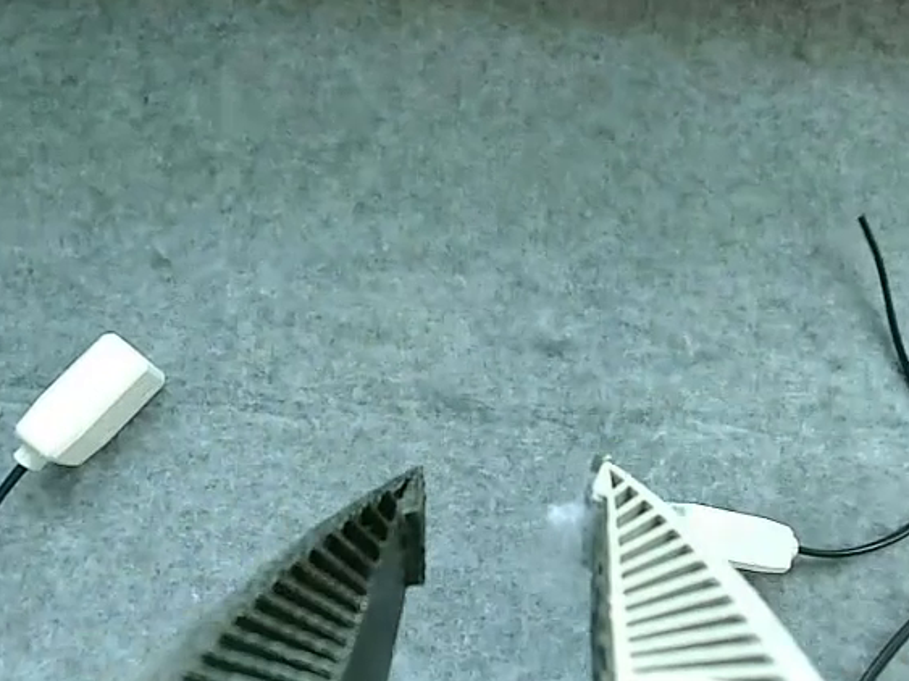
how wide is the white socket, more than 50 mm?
no
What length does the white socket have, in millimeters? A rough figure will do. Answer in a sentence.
It measures roughly 49 mm.
